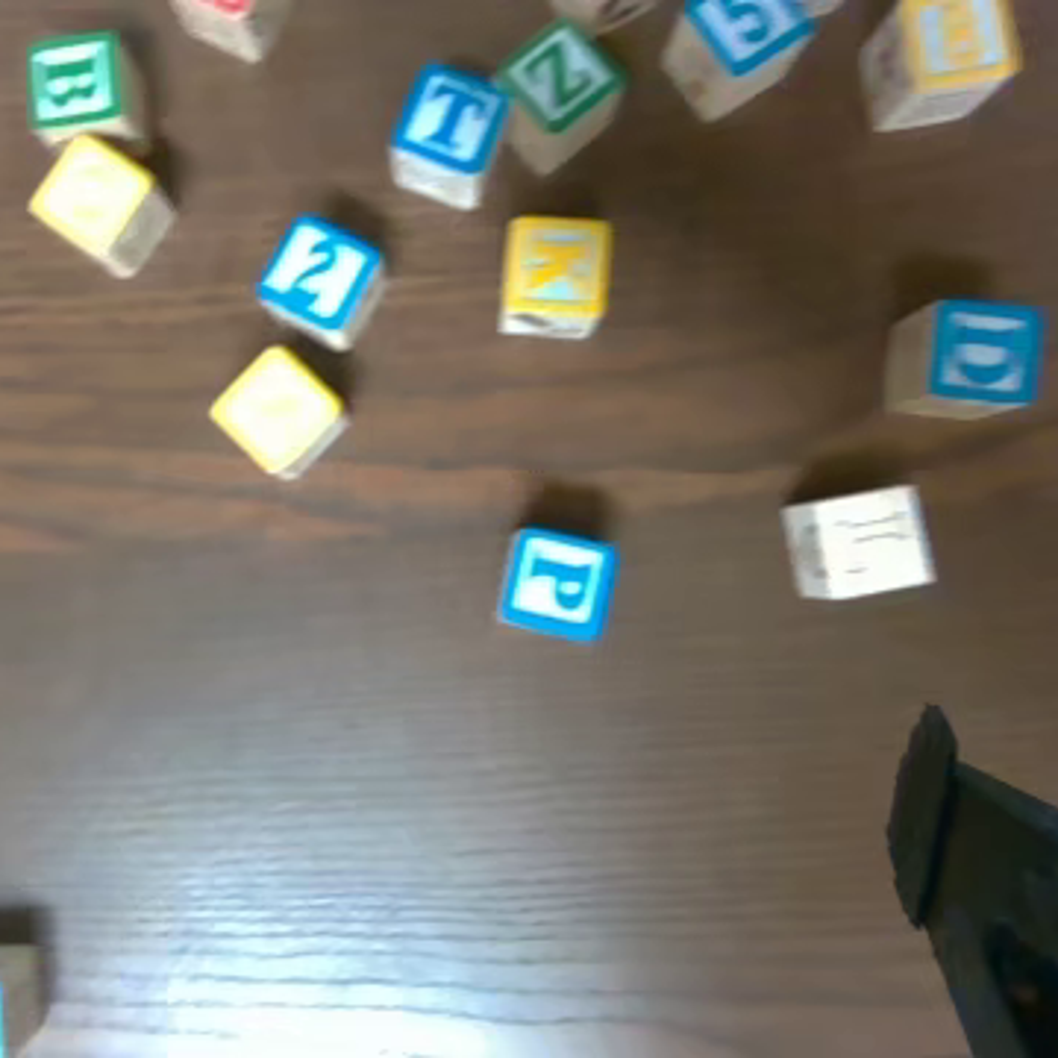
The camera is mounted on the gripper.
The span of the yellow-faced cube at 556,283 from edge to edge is 1.2 inches.
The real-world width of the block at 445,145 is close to 1.3 inches.
